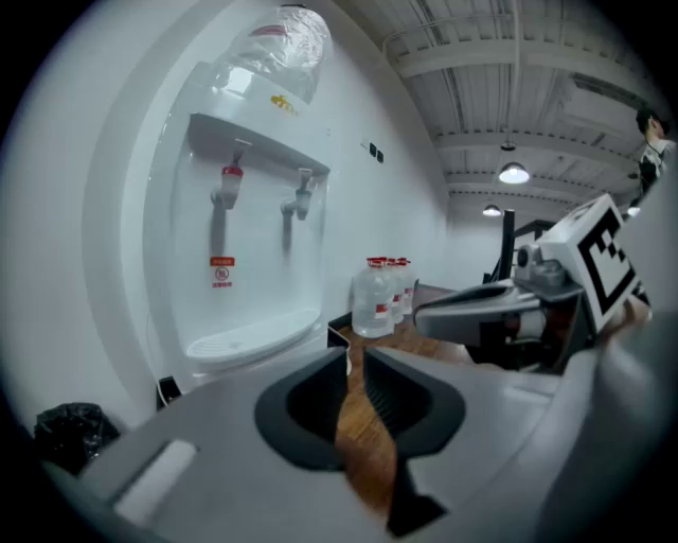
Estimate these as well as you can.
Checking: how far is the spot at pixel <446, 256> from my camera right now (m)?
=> about 3.852 metres
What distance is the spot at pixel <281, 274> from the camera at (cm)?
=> about 26.4 centimetres
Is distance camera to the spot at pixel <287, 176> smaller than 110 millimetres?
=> no
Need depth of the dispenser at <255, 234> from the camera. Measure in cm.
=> about 21.9 centimetres
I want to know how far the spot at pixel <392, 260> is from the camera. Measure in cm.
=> about 116.2 centimetres
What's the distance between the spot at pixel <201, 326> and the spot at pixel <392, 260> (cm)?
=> about 115.1 centimetres
